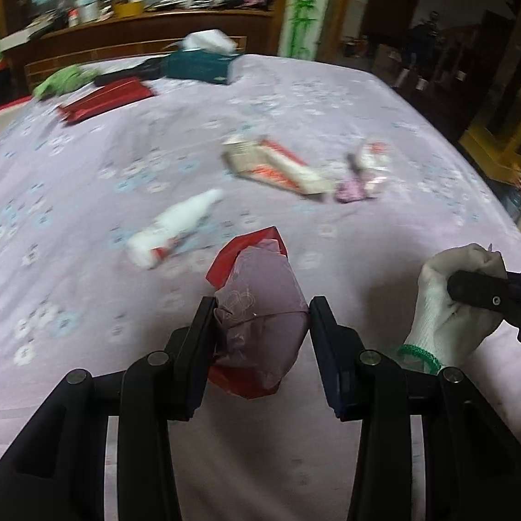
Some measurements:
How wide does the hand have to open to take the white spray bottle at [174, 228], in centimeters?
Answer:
Around 2.8 cm
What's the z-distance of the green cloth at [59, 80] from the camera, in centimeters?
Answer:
Around 39.9 cm
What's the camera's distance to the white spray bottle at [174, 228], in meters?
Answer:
Around 0.222 m
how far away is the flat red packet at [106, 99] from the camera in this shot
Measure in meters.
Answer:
Around 0.381 m
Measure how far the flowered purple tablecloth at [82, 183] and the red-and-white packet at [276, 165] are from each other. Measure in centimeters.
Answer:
Around 22.1 cm
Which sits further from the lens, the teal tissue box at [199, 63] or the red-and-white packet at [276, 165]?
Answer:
The teal tissue box
